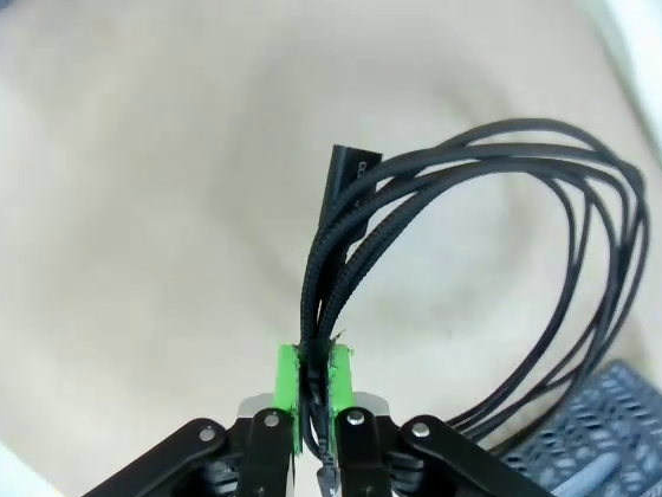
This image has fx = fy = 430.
Query: The point at (x=208, y=104) or the point at (x=434, y=411), farther from camera?
Result: point at (x=434, y=411)
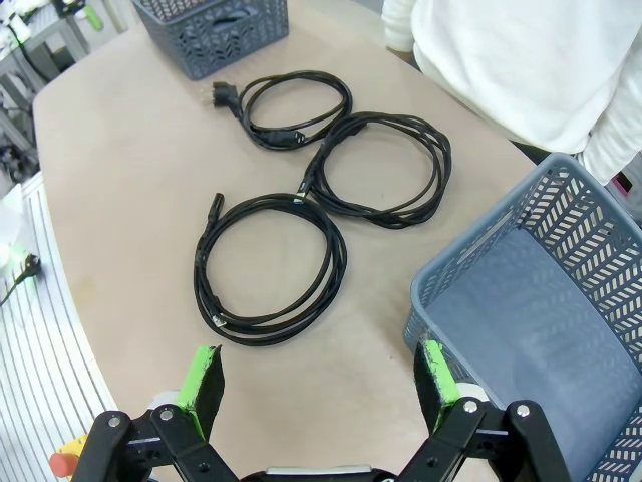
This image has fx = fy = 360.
Query: The point at (x=152, y=450) or the point at (x=289, y=223), farther from camera?
Result: point at (x=289, y=223)
